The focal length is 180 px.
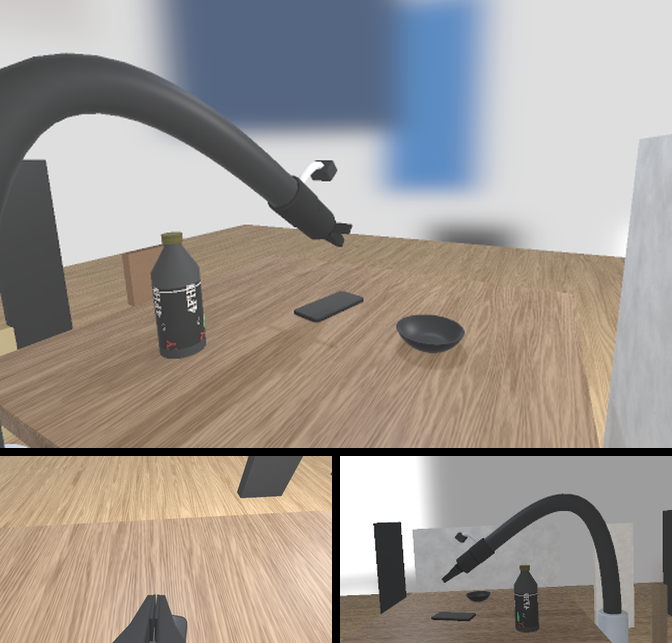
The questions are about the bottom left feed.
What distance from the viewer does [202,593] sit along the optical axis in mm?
285

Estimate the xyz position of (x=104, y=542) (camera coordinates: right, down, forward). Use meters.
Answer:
(-0.126, -0.014, 0.361)

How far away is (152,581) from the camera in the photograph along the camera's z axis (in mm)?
301

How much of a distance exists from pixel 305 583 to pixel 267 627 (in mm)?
112

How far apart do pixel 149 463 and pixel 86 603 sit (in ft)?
8.844

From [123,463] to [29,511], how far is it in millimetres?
1397

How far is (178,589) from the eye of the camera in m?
0.289

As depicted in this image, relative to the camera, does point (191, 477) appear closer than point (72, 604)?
No

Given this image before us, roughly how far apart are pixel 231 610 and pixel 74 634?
0.229 metres

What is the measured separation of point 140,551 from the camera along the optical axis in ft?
1.133

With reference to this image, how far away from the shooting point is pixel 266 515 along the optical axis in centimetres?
41.0

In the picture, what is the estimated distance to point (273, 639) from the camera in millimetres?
239

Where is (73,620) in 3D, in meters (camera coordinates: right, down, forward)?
(-0.135, 0.104, 0.259)

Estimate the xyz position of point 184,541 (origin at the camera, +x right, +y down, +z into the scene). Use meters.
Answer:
(0.039, -0.016, 0.360)

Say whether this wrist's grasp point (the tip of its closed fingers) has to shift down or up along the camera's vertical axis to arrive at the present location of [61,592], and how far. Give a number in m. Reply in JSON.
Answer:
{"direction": "down", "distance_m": 0.026}

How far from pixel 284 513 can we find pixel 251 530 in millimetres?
111

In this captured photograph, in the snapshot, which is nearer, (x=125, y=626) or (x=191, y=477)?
(x=125, y=626)

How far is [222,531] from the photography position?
377 mm

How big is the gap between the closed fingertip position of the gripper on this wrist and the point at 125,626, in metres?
0.139

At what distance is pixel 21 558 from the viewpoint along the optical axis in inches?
13.28

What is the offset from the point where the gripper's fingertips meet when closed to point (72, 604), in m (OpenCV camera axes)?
(-0.137, 0.042, 0.134)

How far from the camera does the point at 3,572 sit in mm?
316

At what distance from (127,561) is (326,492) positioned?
8.777ft

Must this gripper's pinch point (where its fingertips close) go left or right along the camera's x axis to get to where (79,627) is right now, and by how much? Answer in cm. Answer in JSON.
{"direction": "left", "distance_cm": 11.6}

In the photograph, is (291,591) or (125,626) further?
(291,591)

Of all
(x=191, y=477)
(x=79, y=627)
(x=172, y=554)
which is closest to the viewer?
(x=79, y=627)

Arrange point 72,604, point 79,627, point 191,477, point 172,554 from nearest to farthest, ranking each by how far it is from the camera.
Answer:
point 79,627 < point 72,604 < point 172,554 < point 191,477
